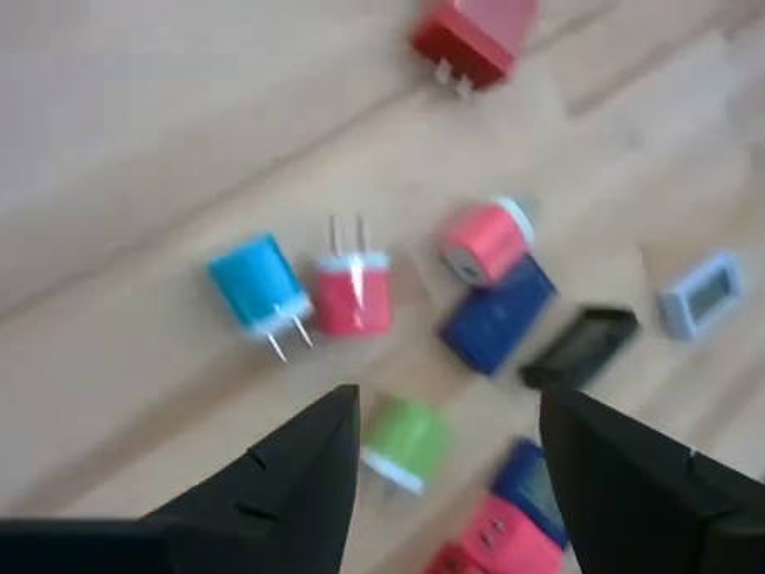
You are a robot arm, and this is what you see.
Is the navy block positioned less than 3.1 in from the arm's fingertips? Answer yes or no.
No

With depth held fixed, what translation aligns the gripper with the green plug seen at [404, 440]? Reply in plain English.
Adjust 0.4 in left and 3.1 in down.

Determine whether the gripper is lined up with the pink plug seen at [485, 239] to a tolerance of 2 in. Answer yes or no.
Yes

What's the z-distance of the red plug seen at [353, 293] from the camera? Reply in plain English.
Maybe 8.7 in.

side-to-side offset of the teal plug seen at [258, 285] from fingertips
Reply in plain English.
Best guess: 2.6 in left.

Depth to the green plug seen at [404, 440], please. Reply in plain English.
It's 9.3 in away.

